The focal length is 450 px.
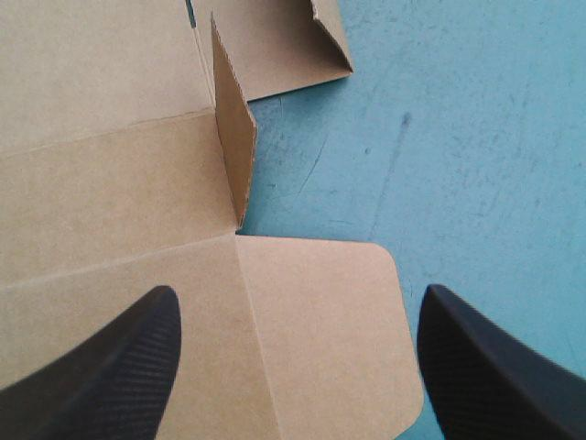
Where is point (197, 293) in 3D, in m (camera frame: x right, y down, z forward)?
(-0.063, 0.064, 0.304)

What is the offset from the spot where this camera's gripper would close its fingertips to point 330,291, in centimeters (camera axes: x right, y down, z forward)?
(2.5, 3.2, 19.3)

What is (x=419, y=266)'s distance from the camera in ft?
1.06

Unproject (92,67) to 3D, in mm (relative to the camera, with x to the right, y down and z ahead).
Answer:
(-142, -93, 324)

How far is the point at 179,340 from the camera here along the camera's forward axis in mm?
120

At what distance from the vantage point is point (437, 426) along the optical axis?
12.23 inches

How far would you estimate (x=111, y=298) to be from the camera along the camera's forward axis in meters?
0.30

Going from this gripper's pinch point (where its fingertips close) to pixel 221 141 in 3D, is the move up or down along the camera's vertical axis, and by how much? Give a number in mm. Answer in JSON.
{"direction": "up", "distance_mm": 72}

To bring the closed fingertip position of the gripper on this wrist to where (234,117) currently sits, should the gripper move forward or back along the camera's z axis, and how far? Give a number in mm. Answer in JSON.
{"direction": "forward", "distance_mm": 137}

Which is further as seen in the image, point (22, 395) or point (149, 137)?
point (149, 137)

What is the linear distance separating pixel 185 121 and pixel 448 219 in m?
0.20

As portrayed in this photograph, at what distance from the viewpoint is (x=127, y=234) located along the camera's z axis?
30.9 cm

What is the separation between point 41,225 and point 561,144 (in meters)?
0.37

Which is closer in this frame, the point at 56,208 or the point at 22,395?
the point at 22,395

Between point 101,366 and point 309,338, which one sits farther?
point 309,338

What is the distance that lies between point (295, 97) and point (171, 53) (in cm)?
9.4

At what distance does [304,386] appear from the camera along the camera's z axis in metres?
0.31

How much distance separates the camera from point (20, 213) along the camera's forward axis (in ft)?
1.01

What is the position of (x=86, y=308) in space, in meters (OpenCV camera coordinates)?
(-0.135, 0.072, 0.300)

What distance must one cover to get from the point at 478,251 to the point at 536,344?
75 mm

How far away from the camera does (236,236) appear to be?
31.4cm

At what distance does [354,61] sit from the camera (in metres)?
0.34

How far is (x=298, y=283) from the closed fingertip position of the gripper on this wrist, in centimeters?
19.3

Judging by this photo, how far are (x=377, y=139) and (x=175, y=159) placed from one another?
0.480 feet

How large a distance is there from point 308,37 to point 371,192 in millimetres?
124
